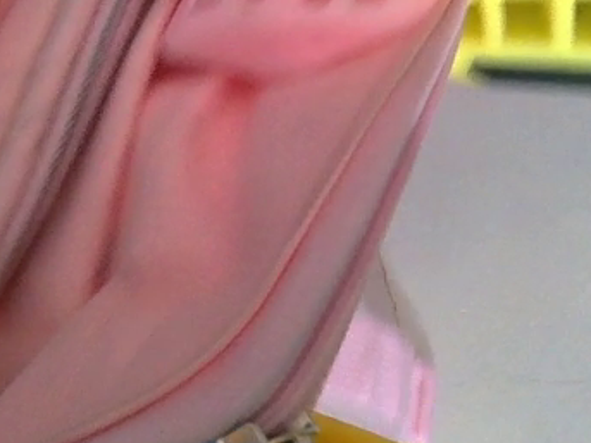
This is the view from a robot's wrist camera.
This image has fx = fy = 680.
The camera sees the surface at x=348, y=254 at a depth of 0.074 m.
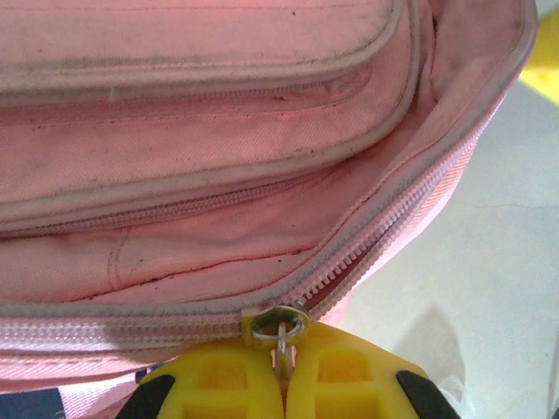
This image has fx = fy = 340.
The camera sees the surface at x=319, y=380 at a depth of 0.066 m.
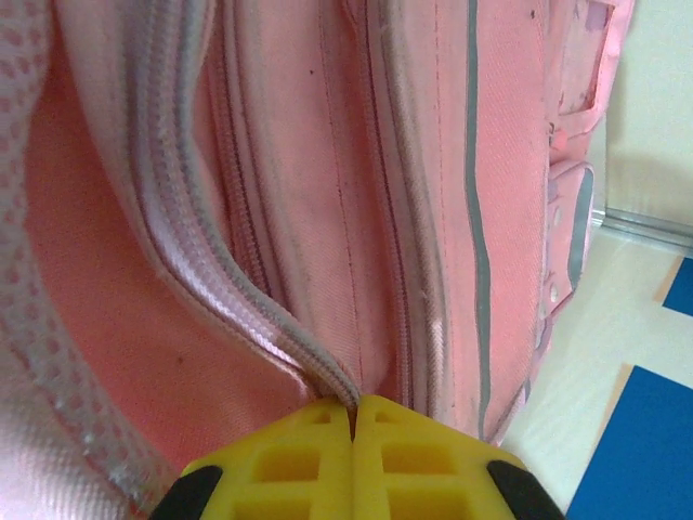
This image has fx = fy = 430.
The camera sees the surface at x=638, y=272 at a depth of 0.736 m.
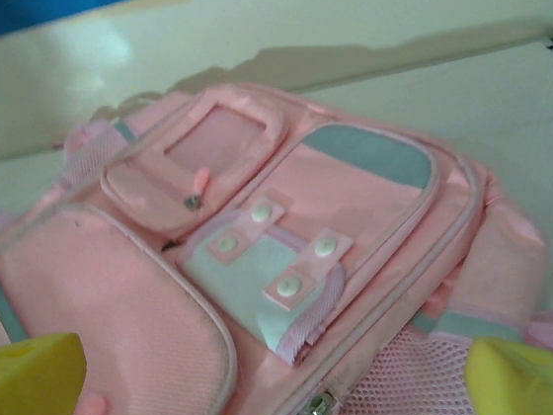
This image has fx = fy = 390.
The camera sees the surface at x=303, y=232 at a depth of 0.249 m.
